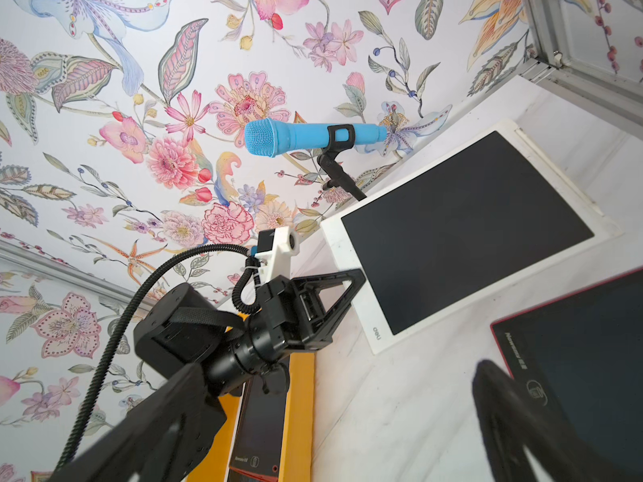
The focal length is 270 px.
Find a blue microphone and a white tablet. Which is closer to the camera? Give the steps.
Blue microphone: pixel (274, 137), depth ~ 35.7 cm
White tablet: pixel (488, 216), depth ~ 27.0 cm
Compare the depths: 27.0 < 35.7
Answer: white tablet
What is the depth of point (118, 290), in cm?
84.4
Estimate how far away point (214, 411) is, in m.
0.262
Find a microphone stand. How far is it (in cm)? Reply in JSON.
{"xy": [340, 179], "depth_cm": 43.9}
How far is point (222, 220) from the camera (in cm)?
70.7
